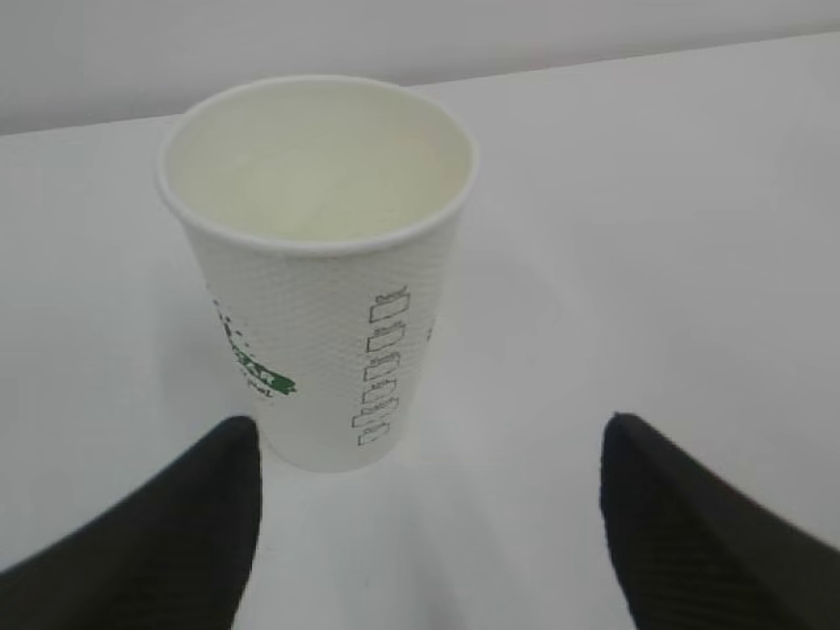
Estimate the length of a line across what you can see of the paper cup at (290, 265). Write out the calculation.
Real size ≈ 10.2 cm
Edges: (255, 390), (343, 77)
Size in pixels = sqrt((343 - 255)^2 + (390 - 77)^2) = 325 px
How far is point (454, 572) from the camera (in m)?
0.21
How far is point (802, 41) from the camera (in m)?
0.58
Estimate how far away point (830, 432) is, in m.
0.26
